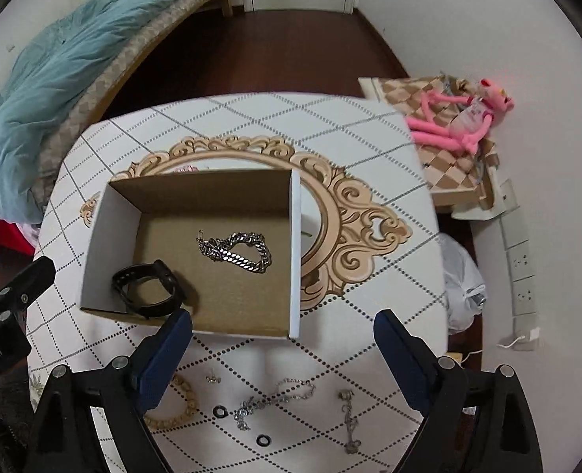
| camera-to-open cardboard box near [295, 252] distance (inches) | 6.0 |
| camera range to the plastic bag near [461, 284] (inches) | 18.9 |
| the pink plush toy near [457, 115] z distance from camera (inches) | 20.6 |
| the spot at pixel [249, 79] depth (from camera) (inches) | 38.3 |
